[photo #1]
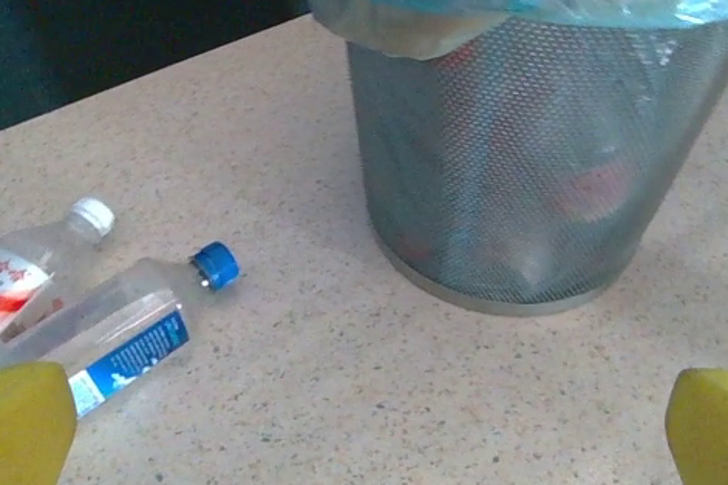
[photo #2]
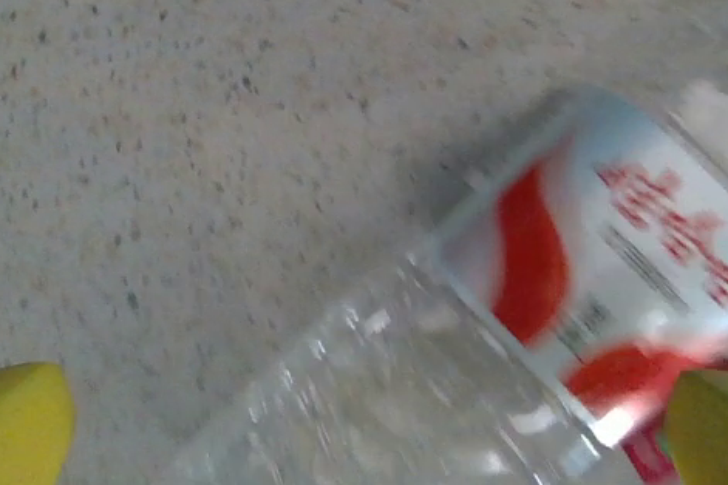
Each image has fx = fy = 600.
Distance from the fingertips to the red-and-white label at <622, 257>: 0.053 m.
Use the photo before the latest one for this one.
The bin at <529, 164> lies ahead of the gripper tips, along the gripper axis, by 0.214 m.
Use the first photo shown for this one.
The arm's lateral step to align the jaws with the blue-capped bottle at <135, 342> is 0.141 m to the left.
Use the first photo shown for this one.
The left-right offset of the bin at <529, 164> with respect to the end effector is 0.083 m to the right.
